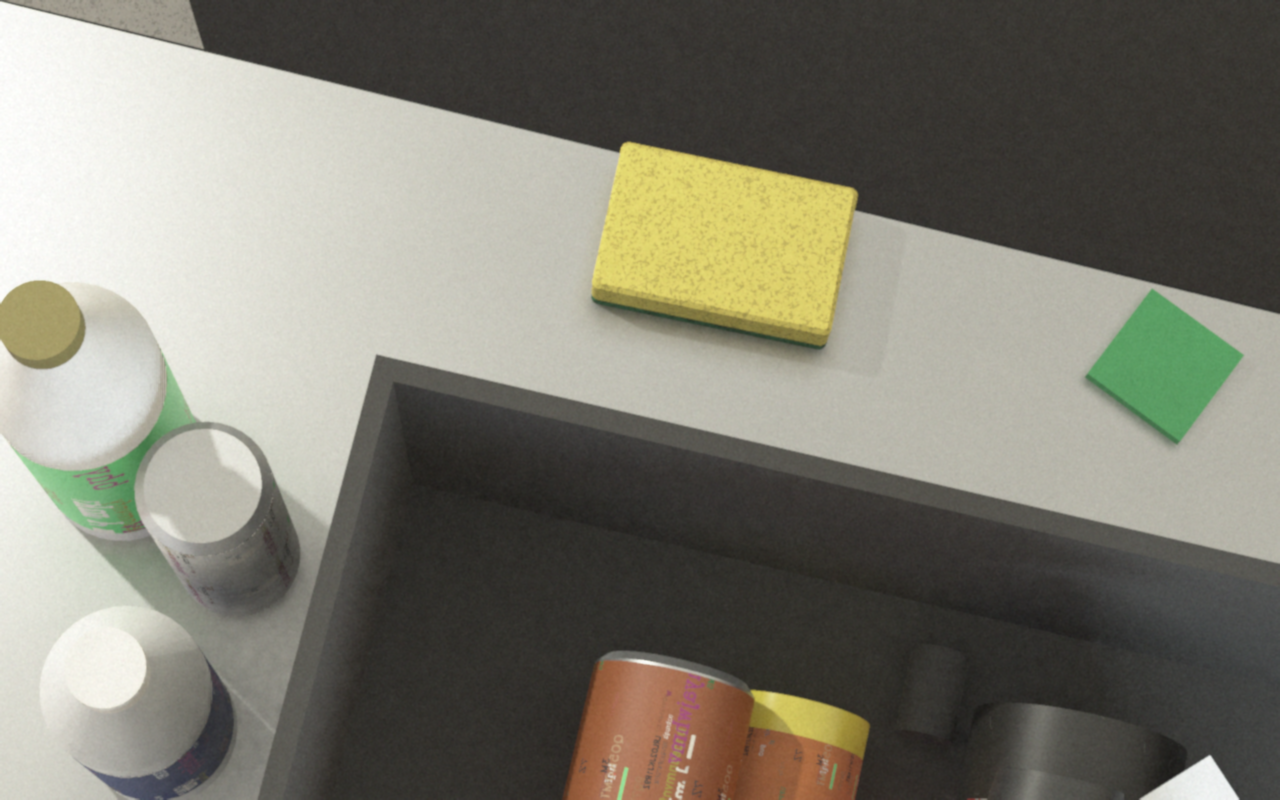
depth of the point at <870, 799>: 115.8 centimetres
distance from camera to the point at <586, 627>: 117.3 centimetres
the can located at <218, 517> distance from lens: 104.6 centimetres
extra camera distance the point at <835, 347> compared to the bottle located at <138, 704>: 18.9 centimetres
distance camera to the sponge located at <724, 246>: 119.5 centimetres
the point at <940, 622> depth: 117.9 centimetres
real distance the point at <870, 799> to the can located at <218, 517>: 30.8 centimetres
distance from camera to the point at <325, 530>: 118.3 centimetres
